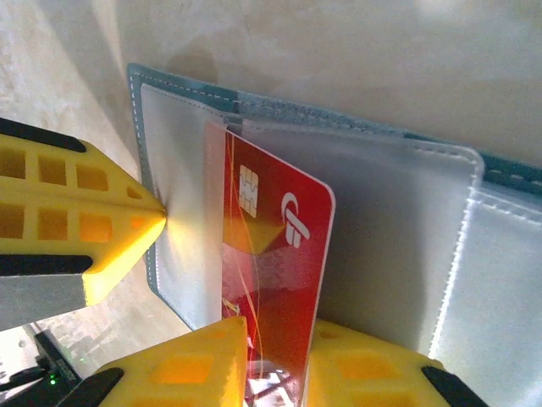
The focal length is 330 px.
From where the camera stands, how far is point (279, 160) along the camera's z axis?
0.230 feet

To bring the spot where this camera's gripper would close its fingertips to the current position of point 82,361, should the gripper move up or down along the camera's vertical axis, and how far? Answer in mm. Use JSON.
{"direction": "down", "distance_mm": 118}

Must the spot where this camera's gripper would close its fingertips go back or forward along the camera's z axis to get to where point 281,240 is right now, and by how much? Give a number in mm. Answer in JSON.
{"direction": "back", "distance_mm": 19}

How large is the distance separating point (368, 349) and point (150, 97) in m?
0.108

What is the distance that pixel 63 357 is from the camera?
0.389 m

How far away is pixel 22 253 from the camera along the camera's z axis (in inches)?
3.41

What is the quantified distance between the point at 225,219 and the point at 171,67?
5.7 cm

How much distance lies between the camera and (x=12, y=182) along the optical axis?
0.305ft

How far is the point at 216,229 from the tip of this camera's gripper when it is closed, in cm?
3.4

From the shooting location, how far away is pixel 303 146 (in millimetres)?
81

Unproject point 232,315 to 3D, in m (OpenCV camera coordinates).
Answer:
(-0.012, 0.032, 0.099)

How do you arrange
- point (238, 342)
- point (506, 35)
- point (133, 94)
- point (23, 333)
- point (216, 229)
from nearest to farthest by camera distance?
point (506, 35) → point (238, 342) → point (216, 229) → point (133, 94) → point (23, 333)

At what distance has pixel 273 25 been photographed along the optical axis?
0.266 feet

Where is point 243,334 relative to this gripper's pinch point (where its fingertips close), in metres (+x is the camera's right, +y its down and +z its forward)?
(-0.008, -0.003, -0.009)

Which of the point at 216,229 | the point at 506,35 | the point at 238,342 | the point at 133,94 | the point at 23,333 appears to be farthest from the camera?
the point at 23,333

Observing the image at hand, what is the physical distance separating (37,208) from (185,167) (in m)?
0.045

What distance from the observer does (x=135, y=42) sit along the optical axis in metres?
0.120

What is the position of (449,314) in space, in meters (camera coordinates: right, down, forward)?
(0.039, 0.023, 0.072)

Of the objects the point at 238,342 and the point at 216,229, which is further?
the point at 216,229

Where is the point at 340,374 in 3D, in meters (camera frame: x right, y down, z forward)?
(0.013, 0.032, 0.063)

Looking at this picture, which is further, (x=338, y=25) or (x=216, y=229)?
(x=216, y=229)

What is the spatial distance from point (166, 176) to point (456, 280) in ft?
0.333

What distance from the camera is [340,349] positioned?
0.233ft

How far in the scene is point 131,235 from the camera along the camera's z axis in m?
0.111

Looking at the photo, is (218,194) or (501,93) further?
(218,194)

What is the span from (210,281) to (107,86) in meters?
0.096

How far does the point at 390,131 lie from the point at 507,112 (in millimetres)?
20
